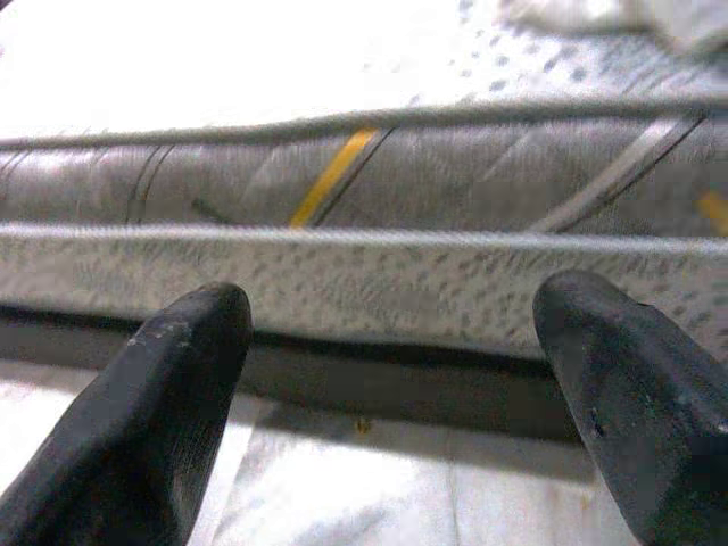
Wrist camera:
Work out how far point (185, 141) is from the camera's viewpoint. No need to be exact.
It's about 29 cm away.
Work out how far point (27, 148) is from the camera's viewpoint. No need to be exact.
It's about 35 cm away.
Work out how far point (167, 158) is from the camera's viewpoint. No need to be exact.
It's about 31 cm away.
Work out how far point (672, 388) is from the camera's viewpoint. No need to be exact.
It's about 6 cm away.
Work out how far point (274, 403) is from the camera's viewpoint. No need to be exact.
It's about 65 cm away.
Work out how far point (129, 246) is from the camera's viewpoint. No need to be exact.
It's about 38 cm away.
